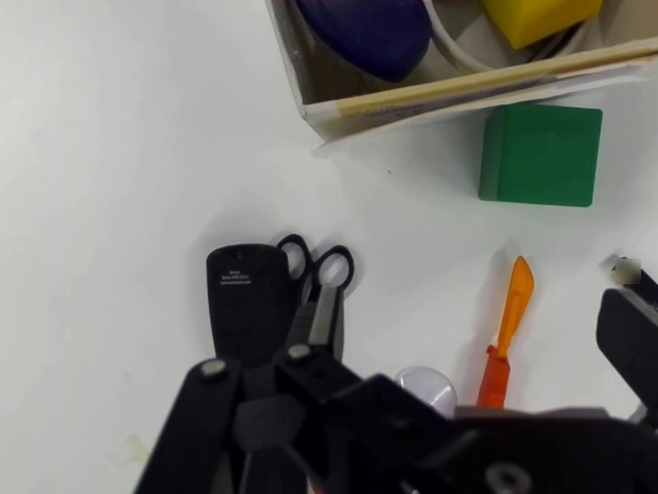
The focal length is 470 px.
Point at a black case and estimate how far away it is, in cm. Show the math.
Pixel: (247, 295)
Opposite edges: (209, 308), (295, 301)
Span in the image = sqrt((295 - 209)^2 + (308 - 301)^2) = 86 px
Actual span: about 4.9 cm
Distance = focal length * actual span / span in the image = 470 * 4.9 / 86 = 26.8 cm
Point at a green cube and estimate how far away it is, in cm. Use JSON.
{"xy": [549, 156], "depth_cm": 23.7}
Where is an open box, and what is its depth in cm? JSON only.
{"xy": [424, 99], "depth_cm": 19.6}
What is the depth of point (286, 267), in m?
0.273
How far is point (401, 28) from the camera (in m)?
0.214
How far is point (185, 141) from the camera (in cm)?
28.6
